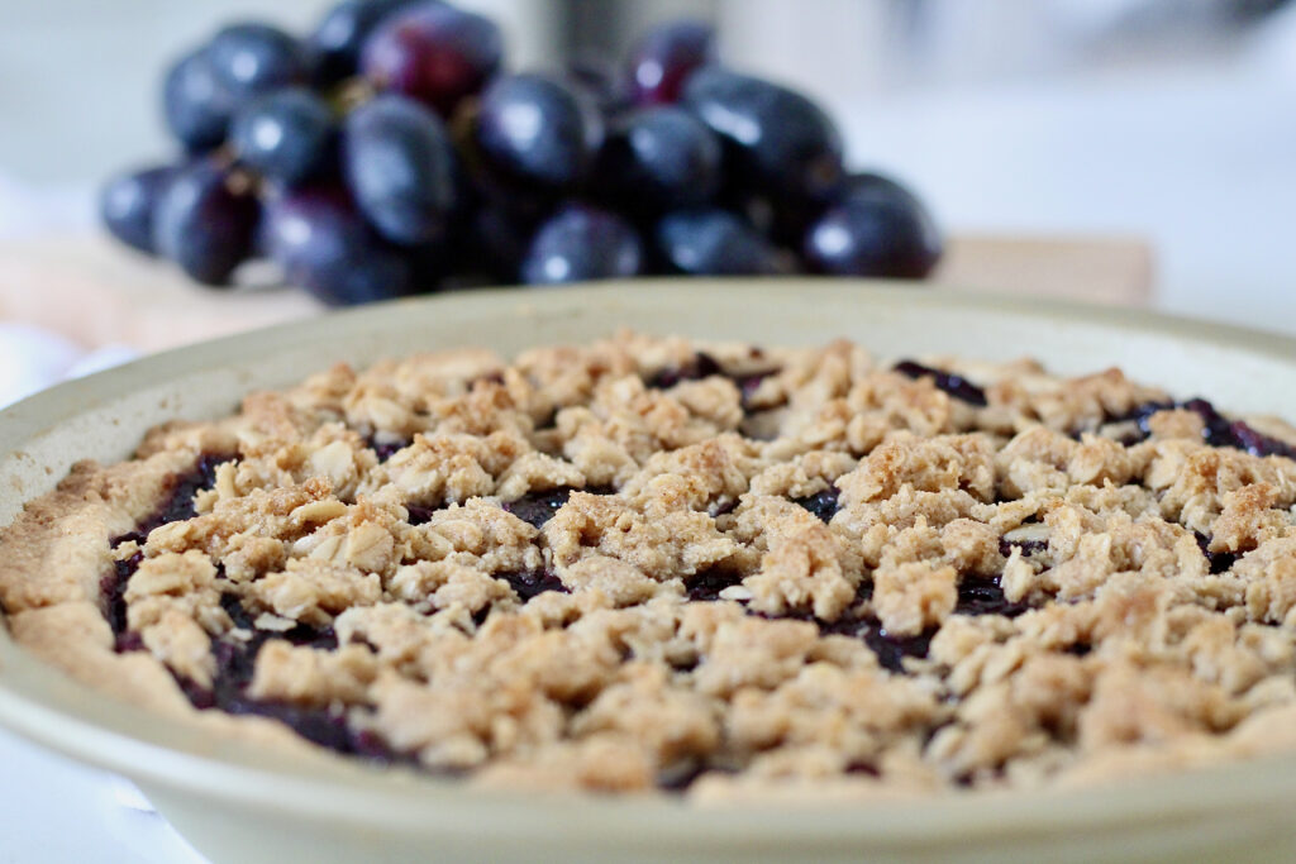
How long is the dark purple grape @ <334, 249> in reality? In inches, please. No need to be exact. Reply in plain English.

Lengthwise, the dark purple grape @ <334, 249> comes in at around 1 inch.

